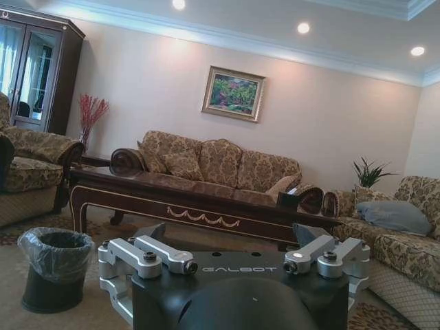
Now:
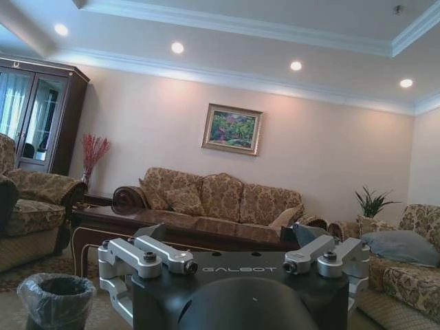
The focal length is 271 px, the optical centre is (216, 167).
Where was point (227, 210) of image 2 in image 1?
[225, 176]
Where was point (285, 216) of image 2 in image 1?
[283, 183]
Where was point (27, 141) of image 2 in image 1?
[21, 99]
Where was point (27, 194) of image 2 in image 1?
[24, 152]
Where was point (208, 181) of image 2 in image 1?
[207, 146]
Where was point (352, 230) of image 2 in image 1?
[347, 199]
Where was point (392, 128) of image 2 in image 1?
[398, 99]
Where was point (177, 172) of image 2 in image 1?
[175, 136]
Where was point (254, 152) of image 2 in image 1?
[254, 119]
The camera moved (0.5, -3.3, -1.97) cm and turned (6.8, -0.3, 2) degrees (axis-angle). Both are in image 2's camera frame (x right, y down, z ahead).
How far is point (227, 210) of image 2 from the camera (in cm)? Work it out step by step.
In image 1: (225, 176)
Lens distortion: small
Corrected for the turn = (225, 176) rotated by (-6.8, 0.3, -2) degrees = (227, 208)
Parallax in y = 208 - 210 = -2 px, too small to triangulate
Depth by eye ≈ 340.2 cm
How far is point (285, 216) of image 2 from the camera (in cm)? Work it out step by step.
In image 1: (283, 183)
Lens distortion: small
Corrected for the turn = (283, 183) rotated by (-6.8, 0.3, -2) degrees = (287, 213)
Parallax in y = 213 - 216 = -3 px, too small to triangulate
Depth by eye ≈ 307.4 cm
